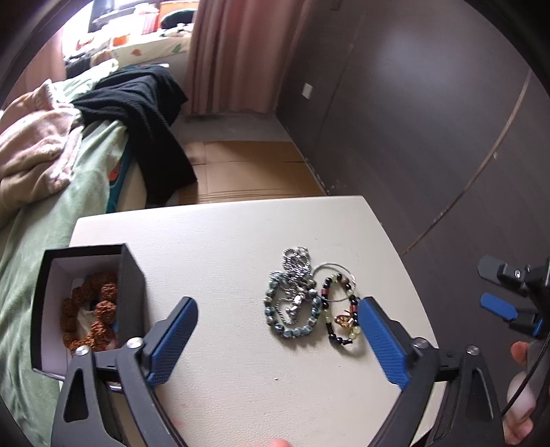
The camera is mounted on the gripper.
how far away is point (390,157) from the camera in this shot
=> 0.606 m.
Based on this photo, what's the distance between point (404,258) and point (390,157)?
=> 0.339 m.
Let me know the depth of point (402,200).
=> 0.592 m.
